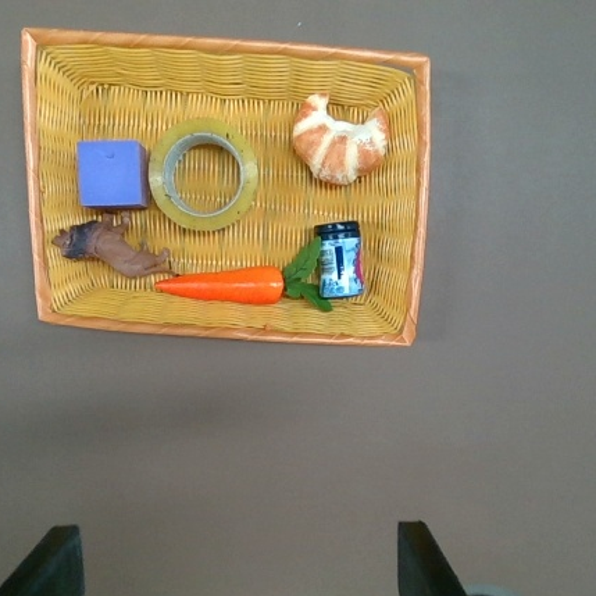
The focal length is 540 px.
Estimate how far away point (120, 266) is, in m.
0.563
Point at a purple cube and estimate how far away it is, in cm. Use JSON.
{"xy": [111, 167], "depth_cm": 53.0}
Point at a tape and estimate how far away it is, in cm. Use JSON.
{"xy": [195, 132], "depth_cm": 53.6}
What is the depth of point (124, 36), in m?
0.503
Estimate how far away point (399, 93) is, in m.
0.539
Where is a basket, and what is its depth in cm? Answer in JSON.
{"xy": [93, 84], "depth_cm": 56.2}
